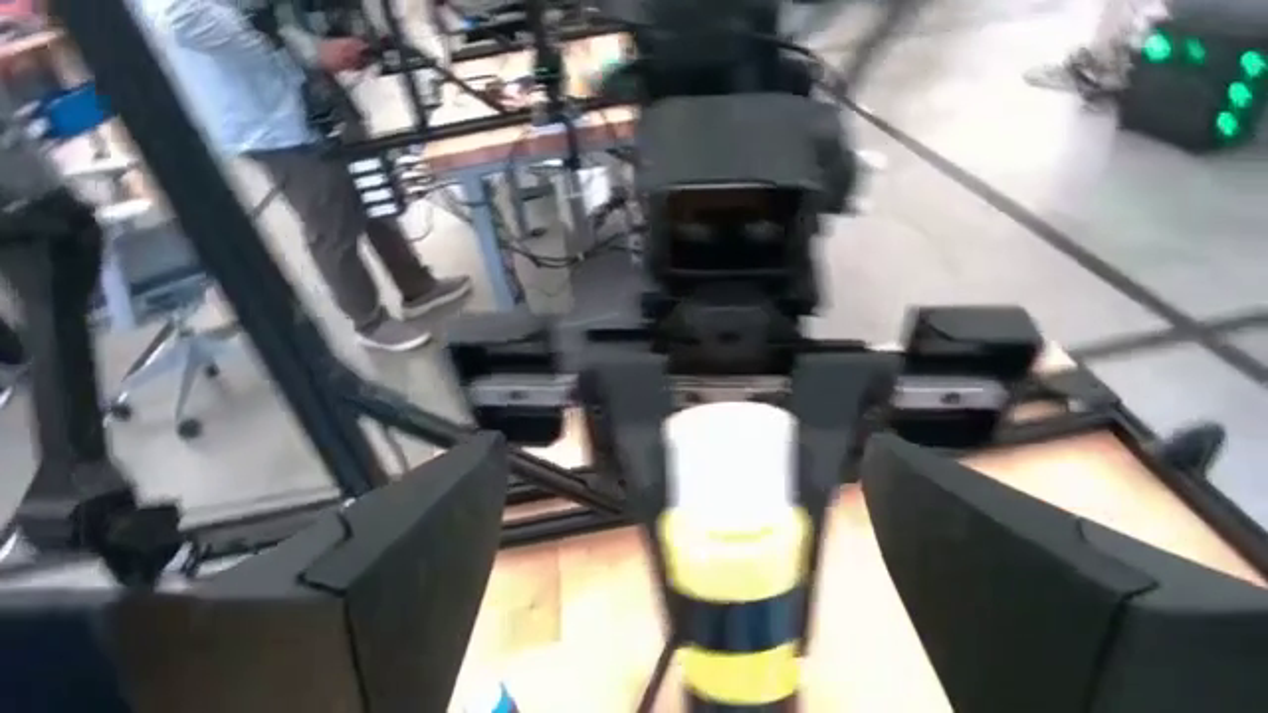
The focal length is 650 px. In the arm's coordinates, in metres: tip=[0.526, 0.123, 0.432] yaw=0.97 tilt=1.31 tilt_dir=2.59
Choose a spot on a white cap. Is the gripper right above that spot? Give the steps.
White cap: at (734, 436)
Where the gripper would land: (724, 656)
Offset right in the picture ≈ 0.009 m
Offset up in the picture ≈ 0.028 m
Picture right, in the arm's axes = (cos(yaw), sin(yaw)) = (cos(0.97), sin(0.97)) = (0.565, 0.825)
Picture up, in the arm's axes = (-sin(yaw), cos(yaw)) = (-0.825, 0.565)
Move = offset right × picture right + offset up × picture up = 0.009 × (0.565, 0.825) + 0.028 × (-0.825, 0.565) = (-0.018, 0.023) m
Target = tip + move = (0.526, 0.123) + (-0.018, 0.023) = (0.508, 0.146) m
Distance to move = √((-0.018)² + 0.023²) = 0.029 m
Lined up (within 0.02 m)? 0.029 ≥ 0.02, so no
